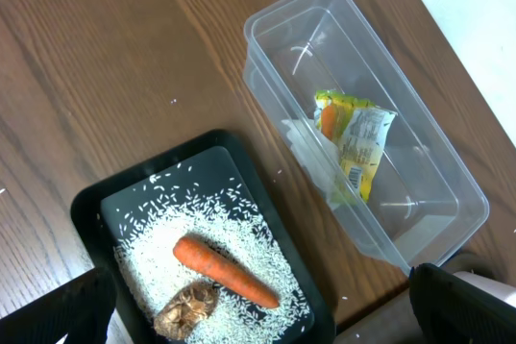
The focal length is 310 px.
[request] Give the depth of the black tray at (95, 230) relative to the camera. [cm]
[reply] Close to 33.5 cm.
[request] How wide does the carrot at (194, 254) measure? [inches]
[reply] Maybe 1.0 in.
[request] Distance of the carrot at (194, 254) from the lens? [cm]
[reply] I'd say 33.2 cm.
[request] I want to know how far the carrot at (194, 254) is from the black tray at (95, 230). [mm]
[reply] I get 111 mm.
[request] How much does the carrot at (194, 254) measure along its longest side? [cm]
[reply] Probably 13.1 cm.
